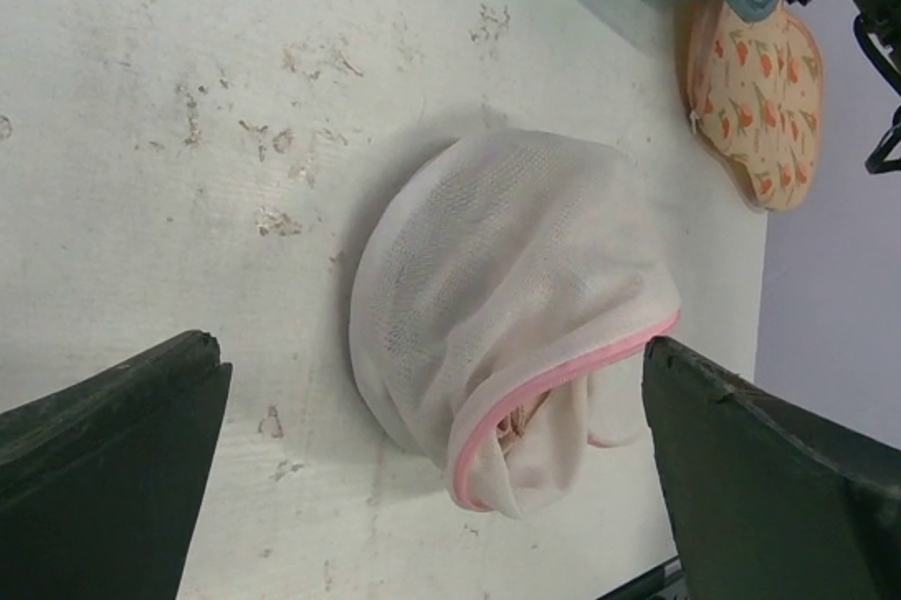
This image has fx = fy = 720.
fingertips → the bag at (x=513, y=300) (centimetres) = 11.1
